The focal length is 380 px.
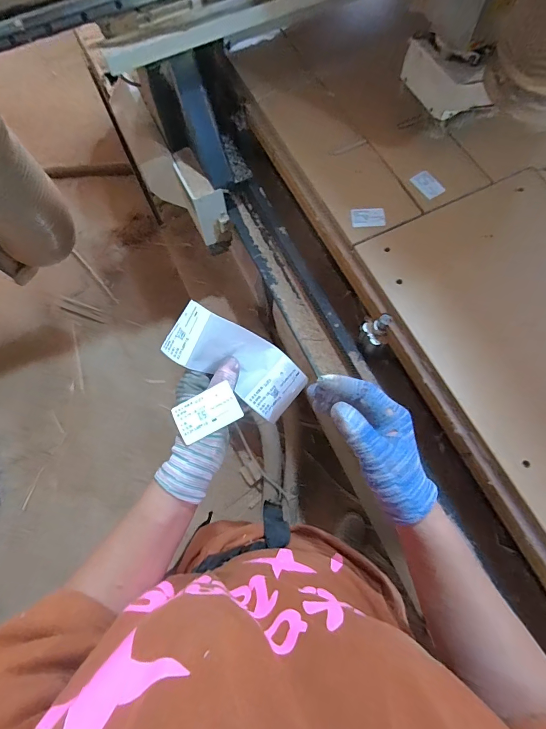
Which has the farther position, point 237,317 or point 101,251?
point 101,251

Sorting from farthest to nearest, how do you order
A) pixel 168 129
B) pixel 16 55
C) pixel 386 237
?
1. pixel 16 55
2. pixel 168 129
3. pixel 386 237

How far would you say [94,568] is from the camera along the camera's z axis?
33.8cm

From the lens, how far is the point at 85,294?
1.589 metres

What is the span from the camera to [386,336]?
68.1 centimetres

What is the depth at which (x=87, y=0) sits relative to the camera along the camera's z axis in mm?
607

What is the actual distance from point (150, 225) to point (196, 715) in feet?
5.707

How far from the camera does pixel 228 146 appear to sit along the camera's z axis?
87.3 cm

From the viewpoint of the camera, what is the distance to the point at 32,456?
4.586 feet

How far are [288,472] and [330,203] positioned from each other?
0.788 m

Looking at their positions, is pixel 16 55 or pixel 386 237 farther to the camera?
pixel 16 55

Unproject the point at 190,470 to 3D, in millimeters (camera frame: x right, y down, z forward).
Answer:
(-76, 97, 349)

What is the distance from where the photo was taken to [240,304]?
1.212m

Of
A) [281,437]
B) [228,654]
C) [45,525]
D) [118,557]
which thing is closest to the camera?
[228,654]

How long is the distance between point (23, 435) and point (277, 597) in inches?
56.56

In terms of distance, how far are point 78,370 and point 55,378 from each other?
0.088 m

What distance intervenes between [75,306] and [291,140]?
1.186m

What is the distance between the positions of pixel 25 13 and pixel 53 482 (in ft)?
4.291

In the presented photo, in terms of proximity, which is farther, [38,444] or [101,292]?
[101,292]

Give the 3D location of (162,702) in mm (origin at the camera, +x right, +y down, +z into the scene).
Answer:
(-58, 178, 201)

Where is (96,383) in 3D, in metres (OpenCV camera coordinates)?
(-0.690, 0.075, 1.486)

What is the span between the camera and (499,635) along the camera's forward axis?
31.0 centimetres

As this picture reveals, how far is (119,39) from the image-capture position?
0.672m
